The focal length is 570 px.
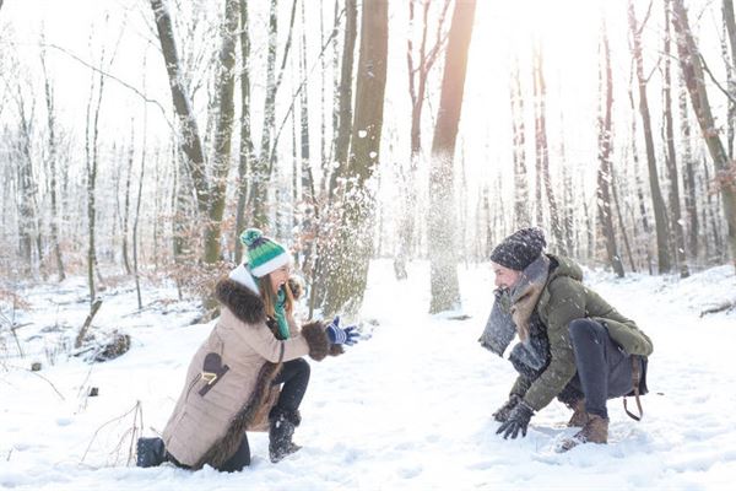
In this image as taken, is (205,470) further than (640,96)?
No

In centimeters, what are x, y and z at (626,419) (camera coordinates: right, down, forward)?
(141, 95, 311)

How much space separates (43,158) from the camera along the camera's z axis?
35125 millimetres

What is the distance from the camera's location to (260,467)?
9.00 feet

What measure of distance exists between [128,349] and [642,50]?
44.5 ft

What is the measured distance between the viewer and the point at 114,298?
2066 cm

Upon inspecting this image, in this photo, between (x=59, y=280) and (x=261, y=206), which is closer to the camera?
(x=261, y=206)

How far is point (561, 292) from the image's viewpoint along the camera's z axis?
2.76m

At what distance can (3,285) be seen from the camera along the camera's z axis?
1250 centimetres

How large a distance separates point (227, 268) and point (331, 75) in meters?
13.5

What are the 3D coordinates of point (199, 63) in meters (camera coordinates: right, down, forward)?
(-2.88, -3.11, 9.72)

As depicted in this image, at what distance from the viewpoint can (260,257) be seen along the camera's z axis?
2.83 metres

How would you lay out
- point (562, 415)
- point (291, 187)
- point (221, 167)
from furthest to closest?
point (291, 187)
point (221, 167)
point (562, 415)

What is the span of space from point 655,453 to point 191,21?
9881mm

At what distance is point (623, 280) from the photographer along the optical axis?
654 inches

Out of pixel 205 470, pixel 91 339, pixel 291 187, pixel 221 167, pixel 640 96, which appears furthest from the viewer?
pixel 291 187

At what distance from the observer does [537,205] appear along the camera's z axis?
20656 mm

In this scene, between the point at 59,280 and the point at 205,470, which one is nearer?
the point at 205,470

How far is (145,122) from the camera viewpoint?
101 feet

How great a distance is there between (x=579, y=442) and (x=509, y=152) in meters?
34.6

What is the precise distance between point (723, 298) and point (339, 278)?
666cm

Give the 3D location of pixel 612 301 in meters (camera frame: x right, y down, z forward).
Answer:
(5.66, 1.29, 13.16)

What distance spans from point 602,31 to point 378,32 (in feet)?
47.8
